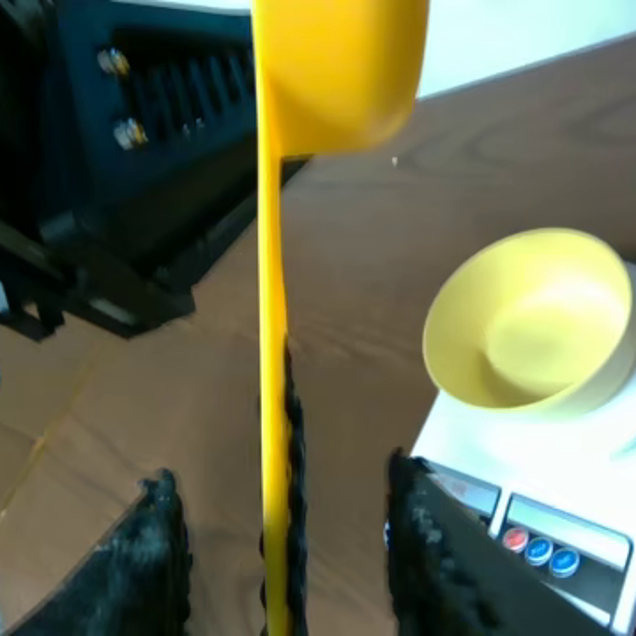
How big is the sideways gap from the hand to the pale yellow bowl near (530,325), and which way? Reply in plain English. Roughly 0.166 m to the right for the pale yellow bowl.
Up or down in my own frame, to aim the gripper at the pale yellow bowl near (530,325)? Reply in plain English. In the tool frame, the vertical direction toward the pale yellow bowl near (530,325) is down.
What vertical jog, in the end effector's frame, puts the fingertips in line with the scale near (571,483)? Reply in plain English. The up/down move of the end effector in its own frame that lines it up with the scale near (571,483) is 0.142 m down.
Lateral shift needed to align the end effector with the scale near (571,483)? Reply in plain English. Looks like 0.167 m to the right.
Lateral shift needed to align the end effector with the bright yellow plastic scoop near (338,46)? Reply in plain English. Approximately 0.012 m to the right.
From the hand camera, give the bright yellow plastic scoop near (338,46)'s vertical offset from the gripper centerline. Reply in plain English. Moving 0.072 m up aligns it.
